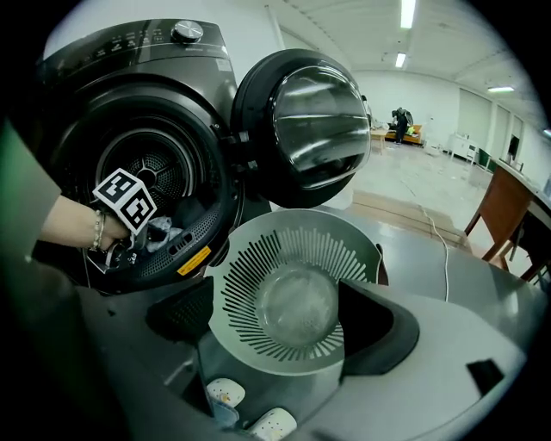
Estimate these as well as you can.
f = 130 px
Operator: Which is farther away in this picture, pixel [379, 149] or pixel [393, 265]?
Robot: pixel [379, 149]
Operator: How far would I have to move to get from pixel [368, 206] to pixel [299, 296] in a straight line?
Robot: 33.2 in
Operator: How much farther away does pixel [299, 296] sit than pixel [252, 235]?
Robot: 2.5 in
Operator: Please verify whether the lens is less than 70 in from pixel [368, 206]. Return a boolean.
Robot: true
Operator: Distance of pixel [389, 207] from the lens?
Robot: 32.0 in
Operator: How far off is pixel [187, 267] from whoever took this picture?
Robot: 11.1 in
